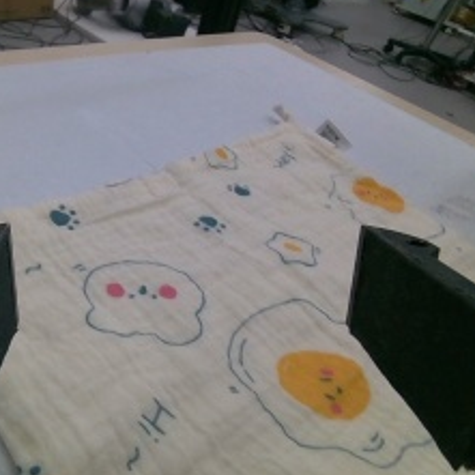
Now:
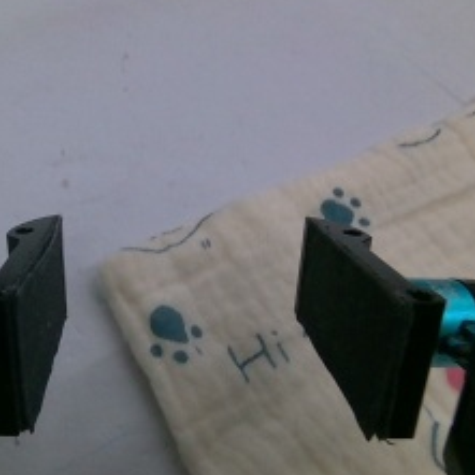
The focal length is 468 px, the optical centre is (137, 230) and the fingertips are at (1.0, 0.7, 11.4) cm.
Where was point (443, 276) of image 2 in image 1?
[118, 247]
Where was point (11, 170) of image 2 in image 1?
out of view
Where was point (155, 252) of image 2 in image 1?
out of view
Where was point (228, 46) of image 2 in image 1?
[15, 137]
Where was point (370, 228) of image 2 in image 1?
[80, 225]
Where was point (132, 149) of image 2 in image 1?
out of view
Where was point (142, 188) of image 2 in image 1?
out of view
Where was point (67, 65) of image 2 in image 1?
out of view
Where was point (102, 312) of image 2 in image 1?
out of view
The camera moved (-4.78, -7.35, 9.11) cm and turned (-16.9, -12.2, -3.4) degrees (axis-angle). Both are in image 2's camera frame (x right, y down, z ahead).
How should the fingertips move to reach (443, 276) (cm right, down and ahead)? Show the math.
In image 1: (118, 247)
Lens distortion: small
Corrected for the turn = (118, 247) rotated by (16.9, 12.2, 3.4) degrees = (223, 107)
Disparity in x = 223 - 443 = -220 px
Pixels from centre = 223 - 137 = 86 px
Depth = (focal length * move right - pixels from centre * move ahead) / disparity = (468 * (-4.78) - 86 * 9.11) / (-220) = (-2237.04 - 783.46) / (-220) = -3020.5 / (-220) = 13.7 cm
Right of the camera = (x - centre x) * depth / focal length = (443 - 137) * 13.7 / 468 = 9.0 cm
Down from the camera = (y - centre y) * depth / focal length = (276 - 230) * 13.7 / 468 = 1.3 cm
Offset = (right, down, depth) - fingertips = (9.0, 1.3, 13.7) - (1.0, 0.7, 11.4) = (8.0, 0.6, 2.3) cm
Between the fingers? no
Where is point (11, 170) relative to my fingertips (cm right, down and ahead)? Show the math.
In image 1: out of view, so can't triangulate
Estimated depth: about 14.5 cm
Right of the camera = (x - centre x) * depth / focal length = (11 - 137) * 14.5 / 468 = -3.9 cm
Down from the camera = (y - centre y) * depth / focal length = (170 - 230) * 14.5 / 468 = -1.9 cm
Offset = (right, down, depth) - fingertips = (-3.9, -1.9, 14.5) - (1.0, 0.7, 11.4) = (-4.9, -2.6, 3.1) cm
Between the fingers? no
